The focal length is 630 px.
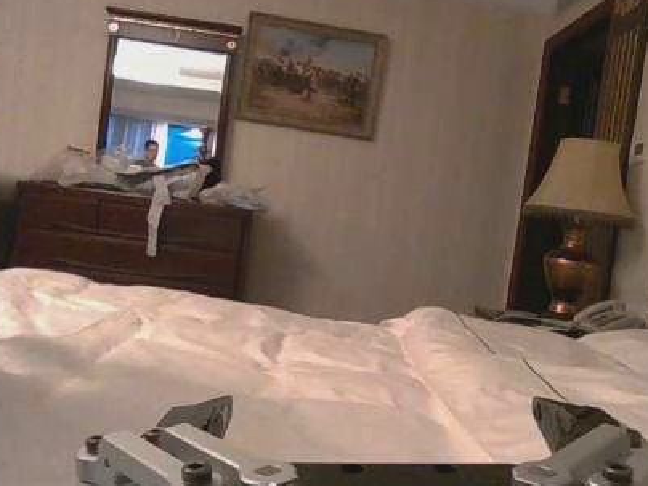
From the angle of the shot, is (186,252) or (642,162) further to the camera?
(186,252)

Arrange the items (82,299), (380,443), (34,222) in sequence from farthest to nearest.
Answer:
1. (34,222)
2. (82,299)
3. (380,443)

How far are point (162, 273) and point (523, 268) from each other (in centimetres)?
206.1

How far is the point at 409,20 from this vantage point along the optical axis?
3.78m

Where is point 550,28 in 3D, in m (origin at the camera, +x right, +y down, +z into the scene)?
(1.366, -1.293, 3.747)

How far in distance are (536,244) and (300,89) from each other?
1.67 meters

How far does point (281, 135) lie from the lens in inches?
148.40

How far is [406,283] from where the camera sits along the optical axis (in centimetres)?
384.2

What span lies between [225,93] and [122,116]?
59.7 centimetres

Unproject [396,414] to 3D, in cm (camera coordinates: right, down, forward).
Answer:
(10.4, 24.3, 87.7)

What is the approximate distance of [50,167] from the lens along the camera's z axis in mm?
3315

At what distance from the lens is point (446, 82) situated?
3.80 m

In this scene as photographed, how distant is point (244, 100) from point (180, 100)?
36.6 centimetres

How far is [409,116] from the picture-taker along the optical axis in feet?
12.47

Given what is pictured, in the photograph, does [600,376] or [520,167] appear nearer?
[600,376]

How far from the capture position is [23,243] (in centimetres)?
322.5

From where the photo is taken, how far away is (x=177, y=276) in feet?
10.72

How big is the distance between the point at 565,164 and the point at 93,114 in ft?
8.67

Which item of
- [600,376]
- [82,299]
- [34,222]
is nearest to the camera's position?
[600,376]

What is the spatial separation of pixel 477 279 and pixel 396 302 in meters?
0.52

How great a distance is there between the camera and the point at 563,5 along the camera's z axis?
3.59 metres

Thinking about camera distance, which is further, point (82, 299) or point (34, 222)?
point (34, 222)

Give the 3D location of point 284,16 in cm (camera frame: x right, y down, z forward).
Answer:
(-22.7, -132.7, 374.2)
